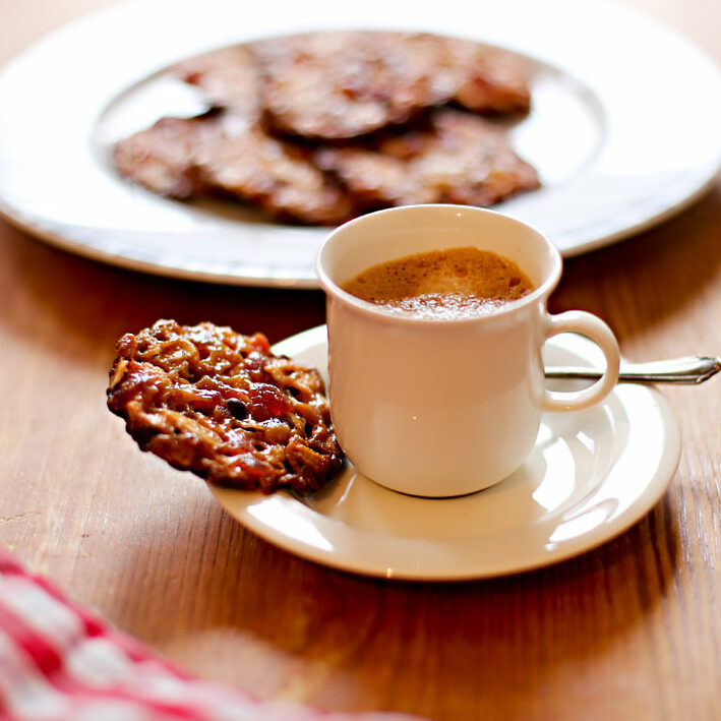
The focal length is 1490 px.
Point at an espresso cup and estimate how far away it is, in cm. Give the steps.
Pixel: (444, 363)
Opposite edges: (426, 206), (463, 493)
Size in pixels = √((463 - 426)² + (493 - 206)²) = 289 px
True size ≈ 8.0 cm
Depth = focal length × true size / size in pixels = 1490 × 8.0 / 289 = 41.2 cm
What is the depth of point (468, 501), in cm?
42.3
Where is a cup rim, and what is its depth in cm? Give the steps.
Pixel: (431, 319)
Opposite edges: (317, 275), (559, 275)
Size in pixels = 559 - 317 = 242 px
True size ≈ 6.5 cm
Depth = focal length × true size / size in pixels = 1490 × 6.5 / 242 = 40.0 cm
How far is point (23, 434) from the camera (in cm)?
48.2
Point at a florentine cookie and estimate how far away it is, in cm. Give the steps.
Pixel: (224, 408)
Opposite edges: (116, 359), (342, 461)
Size in pixels = √((342 - 116)² + (461 - 359)²) = 248 px
True size ≈ 7.0 cm
Depth = focal length × true size / size in pixels = 1490 × 7.0 / 248 = 42.1 cm
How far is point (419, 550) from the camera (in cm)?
39.4
